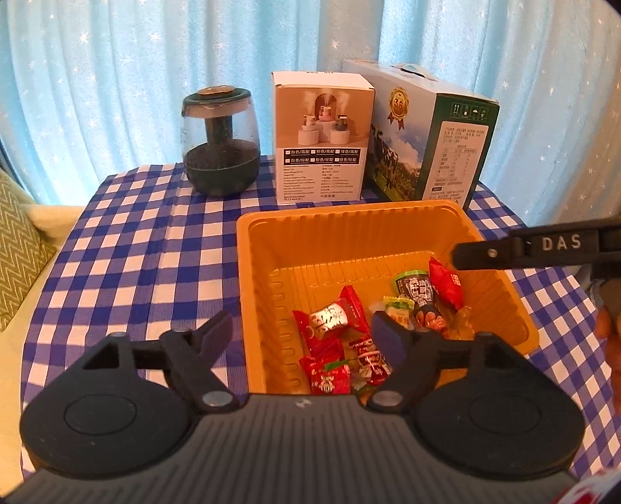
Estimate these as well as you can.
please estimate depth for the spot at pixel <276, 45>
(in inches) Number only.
22.5

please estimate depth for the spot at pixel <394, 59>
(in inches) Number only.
22.2

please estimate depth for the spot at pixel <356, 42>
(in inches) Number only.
17.8

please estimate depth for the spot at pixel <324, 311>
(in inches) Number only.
10.3

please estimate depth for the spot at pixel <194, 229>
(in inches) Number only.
15.4

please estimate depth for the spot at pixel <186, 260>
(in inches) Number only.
13.6

